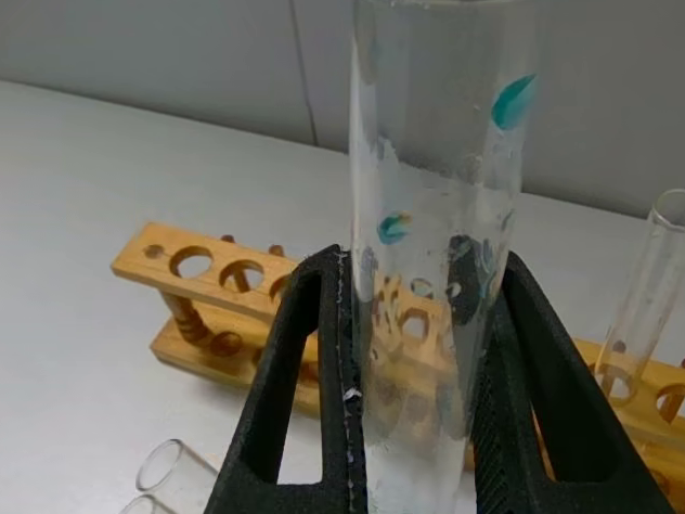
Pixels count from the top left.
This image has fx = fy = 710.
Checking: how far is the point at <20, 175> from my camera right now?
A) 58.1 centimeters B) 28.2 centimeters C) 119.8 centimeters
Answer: A)
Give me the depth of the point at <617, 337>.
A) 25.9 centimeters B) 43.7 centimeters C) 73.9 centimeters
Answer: A)
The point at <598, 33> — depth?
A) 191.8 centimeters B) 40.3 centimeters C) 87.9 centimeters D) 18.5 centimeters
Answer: B)
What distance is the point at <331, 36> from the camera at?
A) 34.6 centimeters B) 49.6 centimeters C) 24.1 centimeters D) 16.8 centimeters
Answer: B)
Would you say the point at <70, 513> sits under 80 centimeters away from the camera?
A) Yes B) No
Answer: A)
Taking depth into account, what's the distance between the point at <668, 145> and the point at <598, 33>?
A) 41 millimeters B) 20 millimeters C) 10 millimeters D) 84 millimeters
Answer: D)
